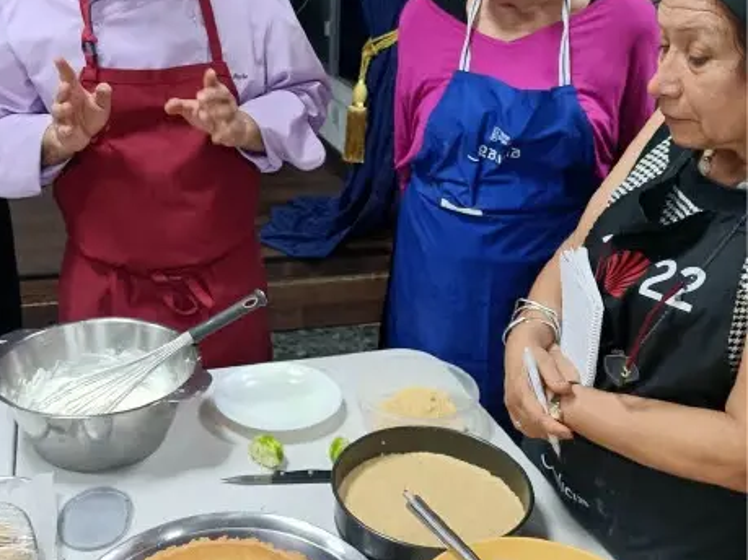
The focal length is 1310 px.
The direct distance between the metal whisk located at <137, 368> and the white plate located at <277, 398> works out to 0.21 m.
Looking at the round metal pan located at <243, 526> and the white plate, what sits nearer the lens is the round metal pan.
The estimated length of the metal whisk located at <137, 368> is 0.33 m.
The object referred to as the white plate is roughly 0.18 m long.
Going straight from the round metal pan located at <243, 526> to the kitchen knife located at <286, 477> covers 0.11 m.
